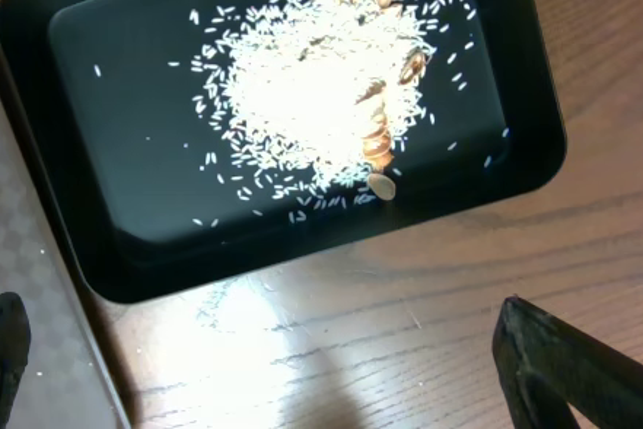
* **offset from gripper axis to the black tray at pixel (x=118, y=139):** 86 millimetres to the left and 37 millimetres down
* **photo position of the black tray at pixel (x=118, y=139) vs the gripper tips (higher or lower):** higher
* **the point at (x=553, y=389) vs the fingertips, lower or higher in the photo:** lower
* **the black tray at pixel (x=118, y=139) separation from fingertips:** 223 millimetres
